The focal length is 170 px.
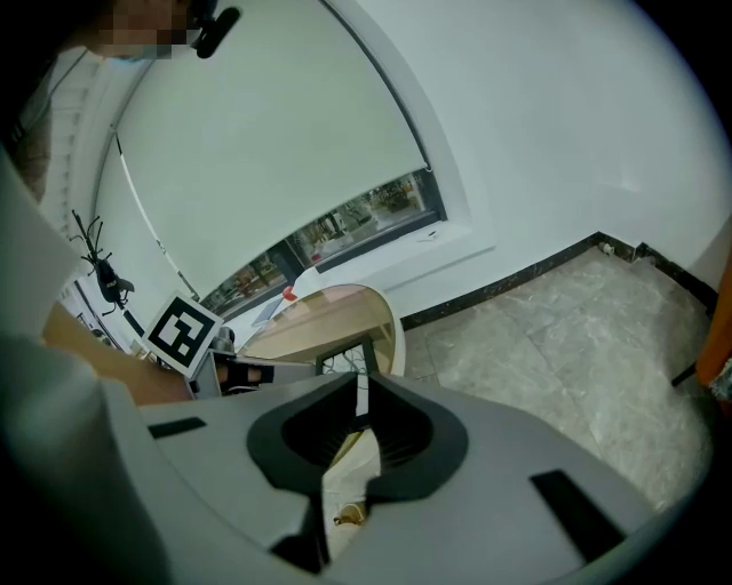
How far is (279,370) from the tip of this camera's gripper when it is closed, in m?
0.12

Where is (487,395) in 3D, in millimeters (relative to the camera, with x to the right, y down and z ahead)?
(415, 355, 455)

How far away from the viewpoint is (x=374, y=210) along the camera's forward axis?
100.2 cm

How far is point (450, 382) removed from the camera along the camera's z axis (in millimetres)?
563

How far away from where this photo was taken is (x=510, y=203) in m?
0.52

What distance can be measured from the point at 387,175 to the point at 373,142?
0.15 meters

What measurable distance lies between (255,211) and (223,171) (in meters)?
0.29

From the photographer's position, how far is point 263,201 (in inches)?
28.41

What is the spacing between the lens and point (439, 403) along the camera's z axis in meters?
0.06

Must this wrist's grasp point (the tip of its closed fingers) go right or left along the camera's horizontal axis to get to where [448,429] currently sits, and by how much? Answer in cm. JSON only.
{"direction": "right", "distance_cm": 3.7}

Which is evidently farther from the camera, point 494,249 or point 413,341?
point 413,341

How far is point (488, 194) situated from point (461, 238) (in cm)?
19.9

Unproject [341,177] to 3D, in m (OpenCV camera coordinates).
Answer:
(-0.097, -0.491, 0.676)

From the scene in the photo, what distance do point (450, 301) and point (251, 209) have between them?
107.6 cm

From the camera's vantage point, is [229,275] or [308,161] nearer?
[308,161]

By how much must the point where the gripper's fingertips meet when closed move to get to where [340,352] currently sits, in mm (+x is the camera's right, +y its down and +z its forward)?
(-35, 59, 192)

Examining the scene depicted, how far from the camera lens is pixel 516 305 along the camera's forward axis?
25.49 inches

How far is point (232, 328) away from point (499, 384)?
152.1 cm

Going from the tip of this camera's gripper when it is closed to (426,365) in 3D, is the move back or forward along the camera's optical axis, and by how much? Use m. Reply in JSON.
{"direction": "forward", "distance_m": 0.563}

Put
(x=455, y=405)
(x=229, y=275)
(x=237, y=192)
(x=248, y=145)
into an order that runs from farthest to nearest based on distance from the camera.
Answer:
1. (x=229, y=275)
2. (x=237, y=192)
3. (x=248, y=145)
4. (x=455, y=405)

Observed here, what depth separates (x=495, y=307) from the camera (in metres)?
0.70

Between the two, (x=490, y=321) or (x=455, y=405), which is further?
(x=490, y=321)

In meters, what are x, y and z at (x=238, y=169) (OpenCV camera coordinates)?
(-0.610, -0.589, 0.633)

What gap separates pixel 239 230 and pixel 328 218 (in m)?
0.52

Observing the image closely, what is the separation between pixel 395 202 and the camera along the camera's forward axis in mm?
980

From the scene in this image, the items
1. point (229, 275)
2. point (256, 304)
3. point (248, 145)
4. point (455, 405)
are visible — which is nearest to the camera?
point (455, 405)

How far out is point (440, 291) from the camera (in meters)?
0.74
